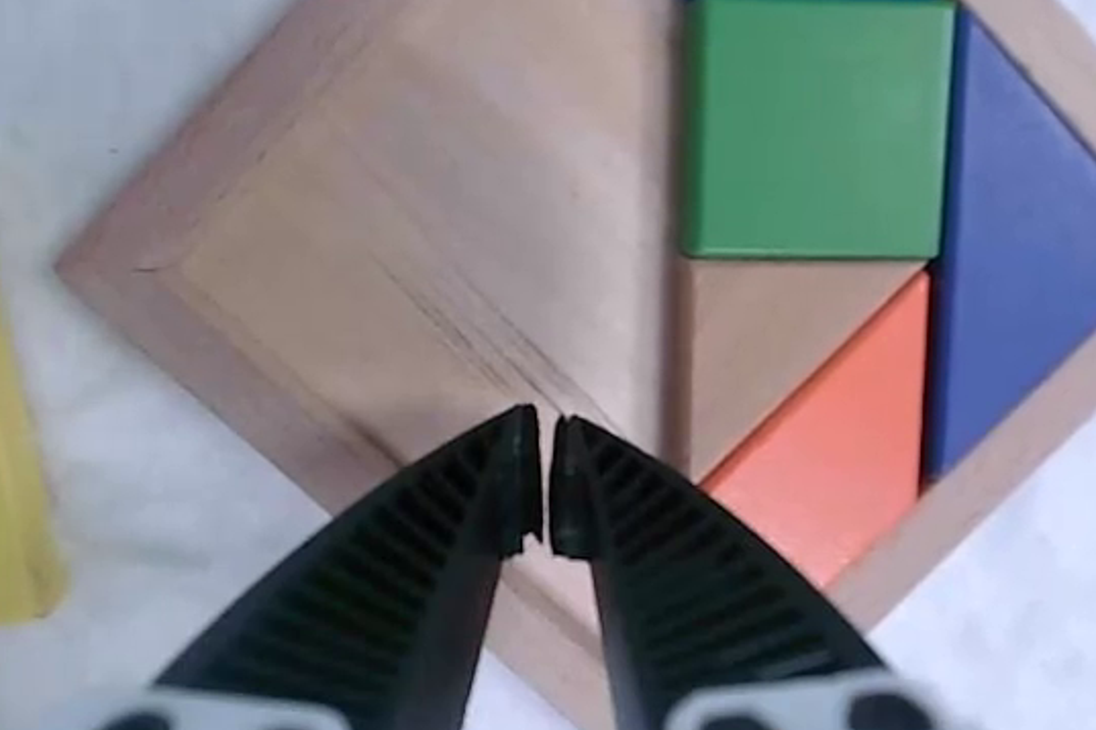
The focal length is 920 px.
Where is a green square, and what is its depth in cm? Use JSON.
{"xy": [811, 121], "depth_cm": 12.5}
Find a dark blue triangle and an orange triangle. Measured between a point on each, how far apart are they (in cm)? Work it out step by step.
Dark blue triangle: at (1041, 243), depth ≈ 13.0 cm
Orange triangle: at (827, 447), depth ≈ 13.1 cm
Gap across the image ≈ 4.1 cm
Depth gap = 13.1 − 13.0 = 0.1 cm
Distance = √(gap across the image² + depth gap²) = √(4.1² + 0.1²) = 4.1 cm
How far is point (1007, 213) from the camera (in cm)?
12.9
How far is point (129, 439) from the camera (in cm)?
13.3
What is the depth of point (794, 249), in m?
0.127
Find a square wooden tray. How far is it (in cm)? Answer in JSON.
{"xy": [337, 182], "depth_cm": 12.8}
